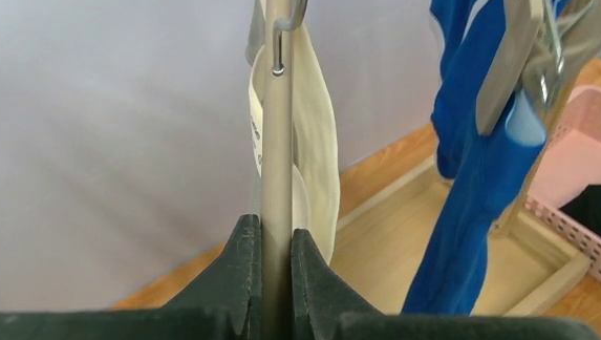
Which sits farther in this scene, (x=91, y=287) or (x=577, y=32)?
(x=91, y=287)

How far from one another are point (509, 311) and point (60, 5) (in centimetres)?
57.6

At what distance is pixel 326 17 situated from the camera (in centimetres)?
53.9

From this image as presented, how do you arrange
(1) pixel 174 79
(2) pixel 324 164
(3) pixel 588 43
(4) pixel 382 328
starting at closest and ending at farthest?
(4) pixel 382 328 < (3) pixel 588 43 < (2) pixel 324 164 < (1) pixel 174 79

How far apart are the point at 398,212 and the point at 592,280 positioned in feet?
0.819

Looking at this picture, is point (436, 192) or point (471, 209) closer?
point (471, 209)

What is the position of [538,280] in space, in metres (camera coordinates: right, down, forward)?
(0.294, 0.137, 0.564)

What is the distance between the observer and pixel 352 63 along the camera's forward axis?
0.605 metres

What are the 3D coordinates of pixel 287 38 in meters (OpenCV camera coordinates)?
(-0.004, -0.044, 0.151)

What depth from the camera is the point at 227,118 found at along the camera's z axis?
21.90 inches

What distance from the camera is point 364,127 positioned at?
0.695 meters

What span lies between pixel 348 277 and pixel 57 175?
38.2 cm

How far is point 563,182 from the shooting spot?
64.7cm

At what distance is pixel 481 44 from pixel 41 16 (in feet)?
1.176

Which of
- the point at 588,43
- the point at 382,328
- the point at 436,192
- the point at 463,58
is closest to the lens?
the point at 382,328

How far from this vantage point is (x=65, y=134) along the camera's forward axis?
18.28 inches

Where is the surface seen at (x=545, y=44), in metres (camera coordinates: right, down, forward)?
(0.076, -0.039, 0.142)

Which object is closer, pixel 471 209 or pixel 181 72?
pixel 471 209

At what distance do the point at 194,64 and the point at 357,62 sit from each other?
0.224 metres

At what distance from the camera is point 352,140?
27.61 inches

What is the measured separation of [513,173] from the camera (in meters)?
0.152

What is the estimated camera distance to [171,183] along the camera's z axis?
57.5 cm

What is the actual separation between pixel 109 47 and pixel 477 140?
373mm
